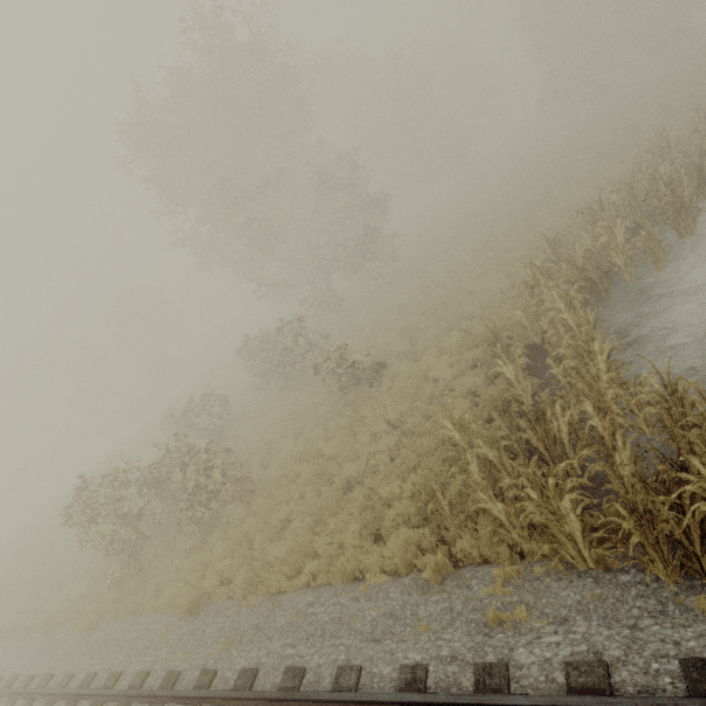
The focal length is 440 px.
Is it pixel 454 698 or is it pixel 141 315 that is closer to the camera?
pixel 454 698

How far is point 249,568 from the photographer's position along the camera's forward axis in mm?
10188

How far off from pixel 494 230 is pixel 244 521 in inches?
742

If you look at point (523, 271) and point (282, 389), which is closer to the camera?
point (523, 271)

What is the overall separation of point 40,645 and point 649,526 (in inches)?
635

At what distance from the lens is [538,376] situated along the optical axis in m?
10.9

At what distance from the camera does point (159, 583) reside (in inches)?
479

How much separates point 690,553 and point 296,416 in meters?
13.1

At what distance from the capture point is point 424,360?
14.0 meters

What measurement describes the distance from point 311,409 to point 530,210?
48.9ft

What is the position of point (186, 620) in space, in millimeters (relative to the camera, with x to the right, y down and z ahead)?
(-3756, 6025, 9435)

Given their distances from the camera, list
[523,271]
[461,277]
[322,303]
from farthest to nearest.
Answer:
[322,303]
[461,277]
[523,271]

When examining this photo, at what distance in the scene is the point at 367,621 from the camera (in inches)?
268

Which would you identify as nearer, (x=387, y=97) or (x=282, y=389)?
(x=282, y=389)

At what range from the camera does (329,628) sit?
710 centimetres

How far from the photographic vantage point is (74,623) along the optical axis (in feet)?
39.3

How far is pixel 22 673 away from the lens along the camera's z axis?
36.5 ft

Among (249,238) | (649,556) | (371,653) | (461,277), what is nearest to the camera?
(649,556)

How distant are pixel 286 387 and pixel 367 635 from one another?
15.2 metres
